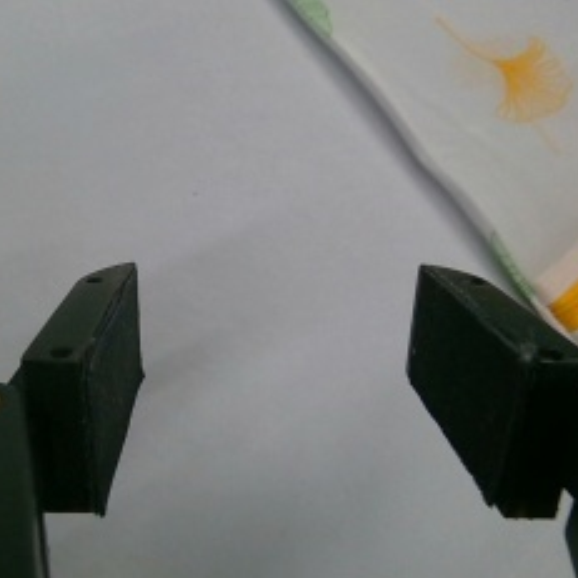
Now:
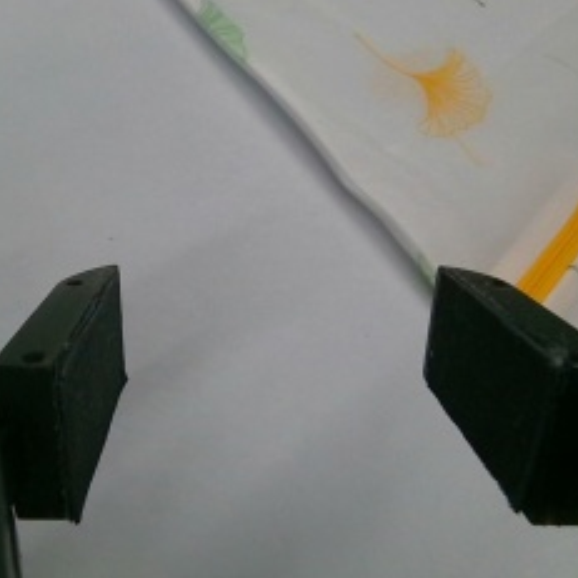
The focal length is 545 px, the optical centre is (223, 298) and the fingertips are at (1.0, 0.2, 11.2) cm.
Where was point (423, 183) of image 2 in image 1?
[499, 165]
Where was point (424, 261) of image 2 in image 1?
[497, 241]
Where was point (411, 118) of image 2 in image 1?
[490, 102]
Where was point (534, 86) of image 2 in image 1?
out of view
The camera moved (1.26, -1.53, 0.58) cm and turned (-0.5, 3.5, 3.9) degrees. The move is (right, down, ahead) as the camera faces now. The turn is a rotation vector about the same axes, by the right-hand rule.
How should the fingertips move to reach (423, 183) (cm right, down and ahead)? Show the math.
Match in image 1: (499, 165)
Lens distortion: small
With the camera's turn undone = (499, 165) rotated by (0.5, -3.5, -3.9) degrees = (449, 147)
Shift in y = 147 − 183 = -36 px
Pixels from centre = 147 − 298 = -151 px
Depth = (focal length × move down − pixels from centre × move ahead) ÷ shift = (545 × (-1.53) − (-151) × 0.58) ÷ (-36) = (-833.85 − (-87.58)) ÷ (-36) = -746.27 ÷ (-36) = 20.7 cm
Right of the camera = (x − centre x) × depth ÷ focal length = (423 − 223) × 20.7 ÷ 545 = 7.6 cm
Down from the camera = (y − centre y) × depth ÷ focal length = (183 − 298) × 20.7 ÷ 545 = -4.4 cm
From the fingertips = (right, down, depth) − fingertips = (7.6, -4.4, 20.7) − (1.0, 0.2, 11.2) = (6.6, -4.6, 9.5) cm
Between the fingers? no
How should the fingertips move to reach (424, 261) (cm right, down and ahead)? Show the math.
Match in image 1: (497, 241)
Lens distortion: small
With the camera's turn undone = (497, 241) rotated by (0.5, -3.5, -3.9) degrees = (452, 221)
Shift in y = 221 − 261 = -40 px
Pixels from centre = 221 − 298 = -77 px
Depth = (focal length × move down − pixels from centre × move ahead) ÷ shift = (545 × (-1.53) − (-77) × 0.58) ÷ (-40) = (-833.85 − (-44.66)) ÷ (-40) = -789.19 ÷ (-40) = 19.7 cm
Right of the camera = (x − centre x) × depth ÷ focal length = (424 − 223) × 19.7 ÷ 545 = 7.3 cm
Down from the camera = (y − centre y) × depth ÷ focal length = (261 − 298) × 19.7 ÷ 545 = -1.3 cm
From the fingertips = (right, down, depth) − fingertips = (7.3, -1.3, 19.7) − (1.0, 0.2, 11.2) = (6.3, -1.5, 8.5) cm
Between the fingers? no
